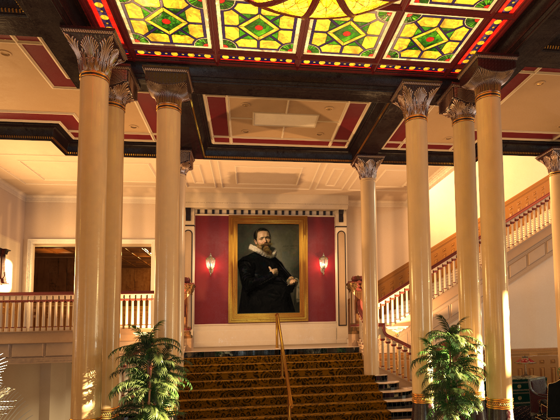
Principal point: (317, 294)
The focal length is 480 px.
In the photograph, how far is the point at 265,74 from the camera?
7622 millimetres

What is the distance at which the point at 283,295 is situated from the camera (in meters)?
15.3

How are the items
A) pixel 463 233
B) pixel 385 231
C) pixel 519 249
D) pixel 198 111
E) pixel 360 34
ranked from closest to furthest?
1. pixel 360 34
2. pixel 463 233
3. pixel 198 111
4. pixel 519 249
5. pixel 385 231

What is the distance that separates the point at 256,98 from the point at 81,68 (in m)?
3.17

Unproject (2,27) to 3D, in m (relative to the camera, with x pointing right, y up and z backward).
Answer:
(-4.06, 3.41, -6.05)

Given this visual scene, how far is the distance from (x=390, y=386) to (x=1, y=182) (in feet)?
39.2

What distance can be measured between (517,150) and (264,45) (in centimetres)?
675

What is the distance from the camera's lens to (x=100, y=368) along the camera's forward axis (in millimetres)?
6056

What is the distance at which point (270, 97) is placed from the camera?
8.65 meters

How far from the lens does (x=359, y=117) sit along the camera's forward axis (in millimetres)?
9560

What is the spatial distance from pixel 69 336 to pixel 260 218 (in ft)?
22.1

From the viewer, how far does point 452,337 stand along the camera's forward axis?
6448mm

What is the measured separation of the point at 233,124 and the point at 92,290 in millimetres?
5209

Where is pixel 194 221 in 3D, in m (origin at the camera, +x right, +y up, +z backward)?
(-3.93, 2.31, -15.04)

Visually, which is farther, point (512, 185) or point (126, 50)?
point (512, 185)

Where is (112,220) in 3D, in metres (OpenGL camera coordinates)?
(-2.99, 1.08, -6.91)

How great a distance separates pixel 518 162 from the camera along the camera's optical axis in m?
17.1

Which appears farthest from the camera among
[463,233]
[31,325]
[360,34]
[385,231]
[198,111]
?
[385,231]

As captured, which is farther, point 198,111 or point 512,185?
point 512,185

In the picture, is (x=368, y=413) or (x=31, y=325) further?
(x=31, y=325)

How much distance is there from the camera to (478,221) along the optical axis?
54.8ft

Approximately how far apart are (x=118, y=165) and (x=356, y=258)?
32.7 feet

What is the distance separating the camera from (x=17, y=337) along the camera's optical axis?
10.7 m
